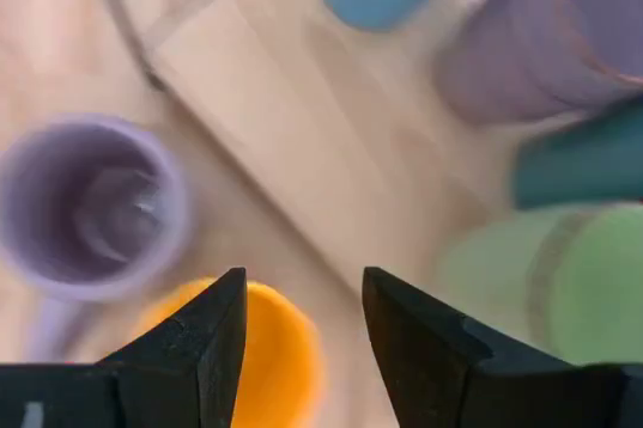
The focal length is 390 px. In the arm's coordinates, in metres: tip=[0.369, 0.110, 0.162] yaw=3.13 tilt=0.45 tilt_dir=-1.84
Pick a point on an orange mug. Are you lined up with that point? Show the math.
Orange mug: pixel (279, 384)
Spot straight below the gripper: (259, 258)
Offset right in the image ≈ 0.006 m
Offset up in the image ≈ -0.064 m
Image right, in the arm's axes = (cos(yaw), sin(yaw)) = (cos(3.13), sin(3.13)) = (-1.000, 0.012)
Image up, in the arm's axes = (-sin(yaw), cos(yaw)) = (-0.012, -1.000)
Move = offset right * image right + offset up * image up = 0.006 * (-1.000, 0.012) + (-0.064) * (-0.012, -1.000) = (-0.005, 0.064) m
Target = tip + move = (0.369, 0.110) + (-0.005, 0.064) = (0.364, 0.174) m
Length of the move = sqrt((-0.005)^2 + 0.064^2) = 0.064 m
Lined up (within 0.02 m)? 0.064 >= 0.02, so no
